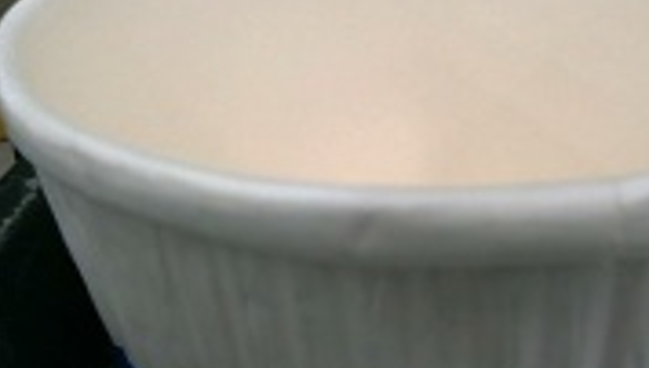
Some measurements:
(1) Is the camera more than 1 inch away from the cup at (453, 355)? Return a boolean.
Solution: true
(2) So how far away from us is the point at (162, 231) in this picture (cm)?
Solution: It's roughly 5.4 centimeters from the lens.
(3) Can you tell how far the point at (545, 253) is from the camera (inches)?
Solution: It's 1.9 inches away.
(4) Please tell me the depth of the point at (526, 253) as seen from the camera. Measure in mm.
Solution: Approximately 48 millimeters.
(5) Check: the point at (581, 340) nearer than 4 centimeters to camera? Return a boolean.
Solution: false
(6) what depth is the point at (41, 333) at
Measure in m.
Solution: Its depth is about 0.084 meters.
